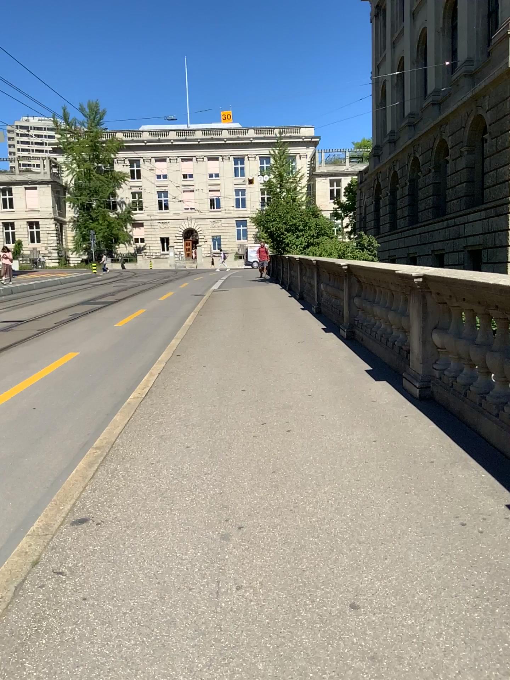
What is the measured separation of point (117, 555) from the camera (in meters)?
2.59

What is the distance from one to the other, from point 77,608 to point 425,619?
1.32 meters

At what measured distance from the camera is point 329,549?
252cm

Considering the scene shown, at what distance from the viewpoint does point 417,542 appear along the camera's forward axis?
253 centimetres

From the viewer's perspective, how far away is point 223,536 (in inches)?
106

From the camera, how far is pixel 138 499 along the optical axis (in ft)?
10.2

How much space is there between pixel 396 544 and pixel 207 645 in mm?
975

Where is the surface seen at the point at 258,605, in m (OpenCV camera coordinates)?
(0.01, 1.02, 2.17)

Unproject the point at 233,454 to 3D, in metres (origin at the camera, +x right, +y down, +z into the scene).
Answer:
(-0.14, 0.74, 3.63)

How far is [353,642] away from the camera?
194 cm

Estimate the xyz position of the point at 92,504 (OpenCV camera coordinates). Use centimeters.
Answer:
(-88, 90, 307)

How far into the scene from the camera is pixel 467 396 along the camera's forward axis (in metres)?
3.98

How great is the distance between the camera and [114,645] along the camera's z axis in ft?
6.57

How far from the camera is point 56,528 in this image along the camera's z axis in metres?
2.87

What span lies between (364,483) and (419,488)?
0.98 feet
